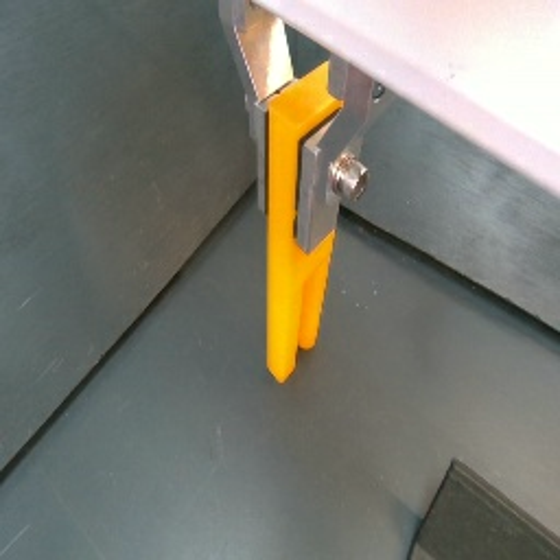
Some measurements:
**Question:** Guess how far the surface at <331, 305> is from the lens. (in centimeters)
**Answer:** The surface at <331, 305> sits about 26.1 cm away.

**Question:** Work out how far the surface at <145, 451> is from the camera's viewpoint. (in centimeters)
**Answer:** About 21.1 cm.

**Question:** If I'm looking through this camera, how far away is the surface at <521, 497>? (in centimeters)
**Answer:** About 19.5 cm from the camera.

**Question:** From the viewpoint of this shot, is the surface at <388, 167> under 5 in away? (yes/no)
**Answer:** no

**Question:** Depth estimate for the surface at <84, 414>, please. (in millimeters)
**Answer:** About 222 mm.

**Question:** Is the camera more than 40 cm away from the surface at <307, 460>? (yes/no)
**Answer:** no

